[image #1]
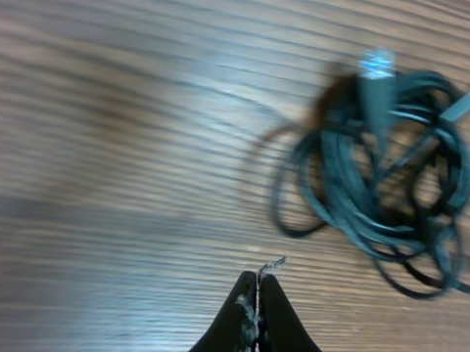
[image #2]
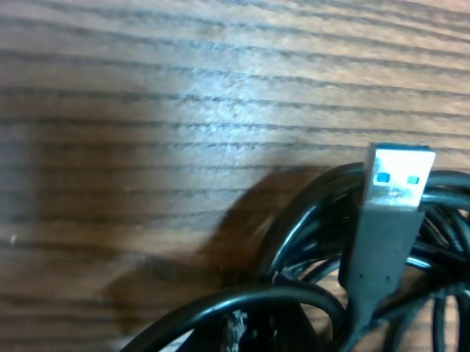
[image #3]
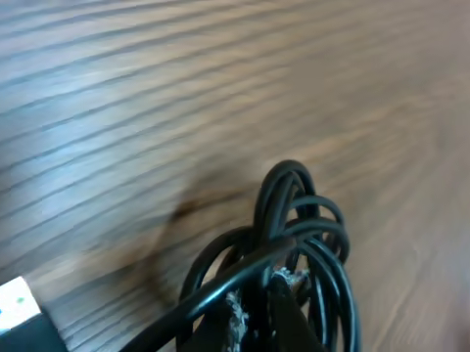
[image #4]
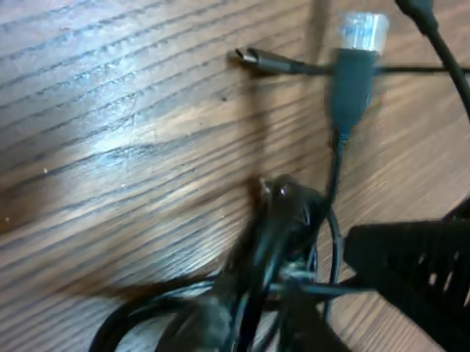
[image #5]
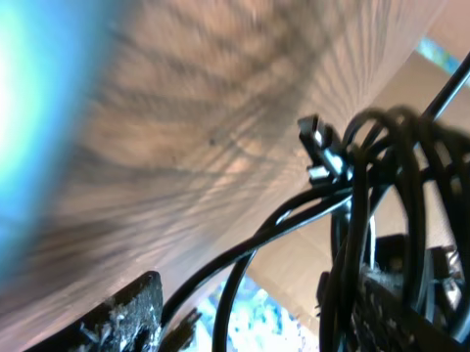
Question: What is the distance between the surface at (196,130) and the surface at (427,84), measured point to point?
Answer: 94.5 cm

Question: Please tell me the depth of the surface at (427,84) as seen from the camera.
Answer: 82.2 cm

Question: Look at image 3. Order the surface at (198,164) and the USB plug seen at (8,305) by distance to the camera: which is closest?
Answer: the USB plug seen at (8,305)

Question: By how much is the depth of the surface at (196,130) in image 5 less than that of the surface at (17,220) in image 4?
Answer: 3.3 cm

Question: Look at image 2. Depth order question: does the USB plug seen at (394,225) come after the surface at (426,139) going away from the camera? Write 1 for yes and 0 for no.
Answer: 0

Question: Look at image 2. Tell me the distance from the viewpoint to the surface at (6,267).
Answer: 8.4 cm

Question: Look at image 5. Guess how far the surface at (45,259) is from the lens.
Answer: 6.6 cm

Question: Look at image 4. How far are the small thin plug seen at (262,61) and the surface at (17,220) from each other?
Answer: 11.8 cm

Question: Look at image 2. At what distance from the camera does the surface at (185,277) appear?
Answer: 9.7 cm

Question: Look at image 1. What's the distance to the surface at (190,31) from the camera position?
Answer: 15.2 cm

